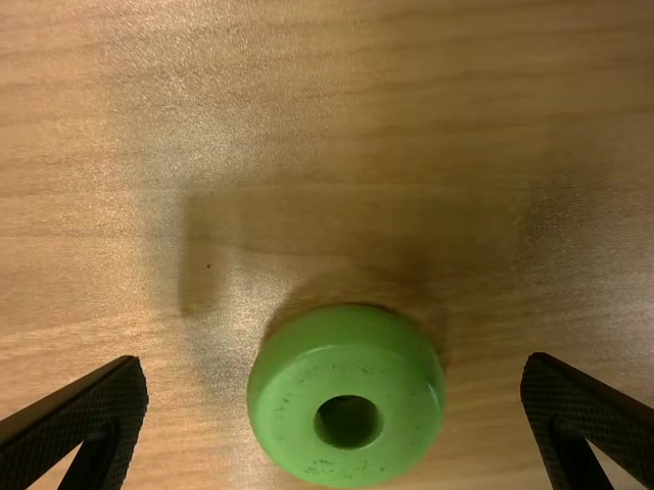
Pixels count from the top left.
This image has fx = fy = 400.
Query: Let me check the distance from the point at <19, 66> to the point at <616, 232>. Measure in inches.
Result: 5.9 in.
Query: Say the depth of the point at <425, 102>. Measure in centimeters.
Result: 9.2 cm.
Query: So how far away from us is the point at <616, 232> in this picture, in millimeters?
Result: 103 mm.
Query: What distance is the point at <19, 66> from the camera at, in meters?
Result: 0.088 m.
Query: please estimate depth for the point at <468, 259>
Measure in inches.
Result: 4.2 in.
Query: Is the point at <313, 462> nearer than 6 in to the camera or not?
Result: Yes.
